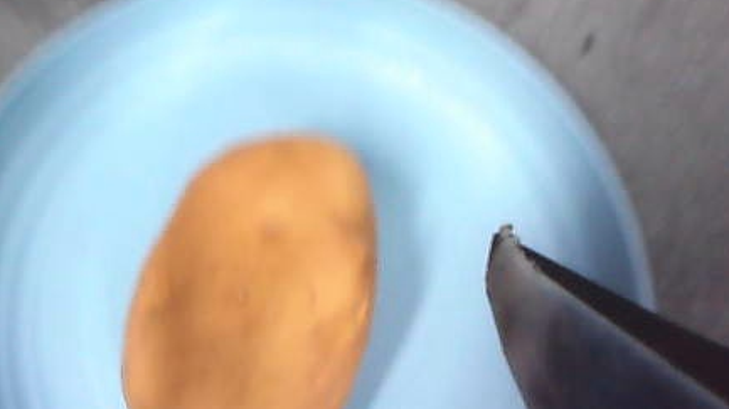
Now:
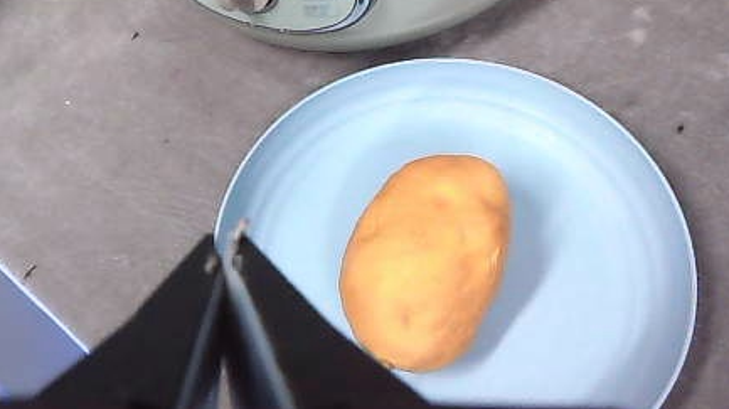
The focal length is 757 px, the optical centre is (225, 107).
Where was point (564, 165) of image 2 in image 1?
[440, 114]
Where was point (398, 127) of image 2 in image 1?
[198, 74]
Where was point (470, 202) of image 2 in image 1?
[319, 227]
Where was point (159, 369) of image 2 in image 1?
on the gripper
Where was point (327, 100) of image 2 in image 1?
[85, 43]
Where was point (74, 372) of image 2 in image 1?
on the gripper
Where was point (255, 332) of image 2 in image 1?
on the gripper
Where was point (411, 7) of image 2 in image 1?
out of view
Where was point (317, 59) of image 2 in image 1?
out of view
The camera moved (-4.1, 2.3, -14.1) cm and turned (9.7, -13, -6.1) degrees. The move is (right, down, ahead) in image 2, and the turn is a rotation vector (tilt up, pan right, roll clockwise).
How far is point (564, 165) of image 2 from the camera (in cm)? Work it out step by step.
Match in image 1: (440, 114)
Lens distortion: small
Without the rotation = (440, 114) rotated by (-9.7, 13, 6.1) degrees = (639, 287)
Disparity in y = 287 - 165 = 122 px
Pixels from centre = 287 - 107 = 180 px
Depth = (focal length * move down - pixels from centre * move ahead) / disparity = (757 * 2.3 - 180 * (-14.1)) / 122 = (1741.1 - (-2538)) / 122 = 4279.1 / 122 = 35.1 cm
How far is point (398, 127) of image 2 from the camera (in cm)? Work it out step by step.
Match in image 1: (198, 74)
Lens distortion: small
Without the rotation = (198, 74) rotated by (-9.7, 13, 6.1) degrees = (369, 210)
Disparity in y = 210 - 127 = 83 px
Pixels from centre = 210 - 107 = 103 px
Depth = (focal length * move down - pixels from centre * move ahead) / disparity = (757 * 2.3 - 103 * (-14.1)) / 83 = (1741.1 - (-1452.3)) / 83 = 3193.4 / 83 = 38.5 cm
